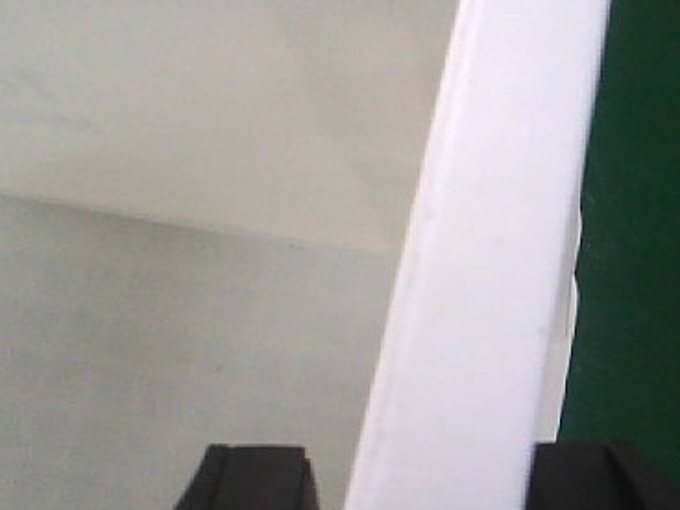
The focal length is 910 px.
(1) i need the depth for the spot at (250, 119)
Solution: approx. 26.8 centimetres
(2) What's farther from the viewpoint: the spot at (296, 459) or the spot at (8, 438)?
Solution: the spot at (8, 438)
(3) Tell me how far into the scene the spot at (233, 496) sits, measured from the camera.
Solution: approx. 10.1 centimetres
